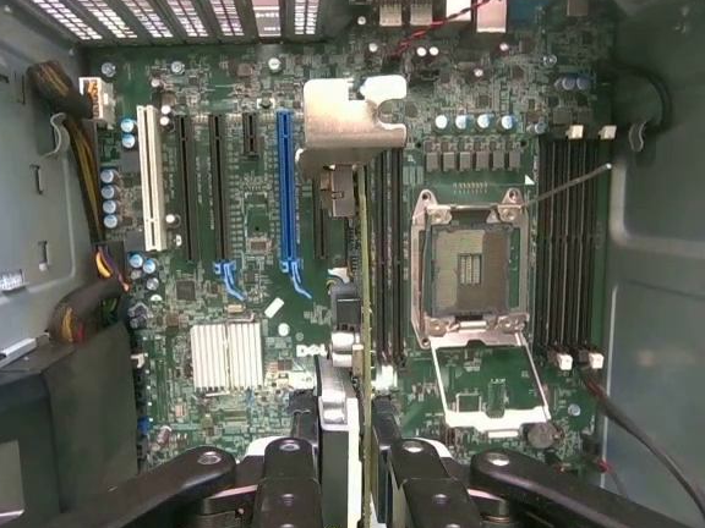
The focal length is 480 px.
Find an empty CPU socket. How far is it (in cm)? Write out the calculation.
Location: (468, 264)
Endpoints: (469, 204), (469, 342)
Size in pixels = 342 - 204 = 138 px
Real size ~ 8.8 cm
Distance = focal length * real size / size in pixels = 480 * 8.8 / 138 = 30.6 cm
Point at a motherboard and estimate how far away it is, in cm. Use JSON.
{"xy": [253, 229], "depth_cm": 30.4}
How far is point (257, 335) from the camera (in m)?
0.30
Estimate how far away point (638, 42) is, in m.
0.28
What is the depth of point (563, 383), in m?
0.32
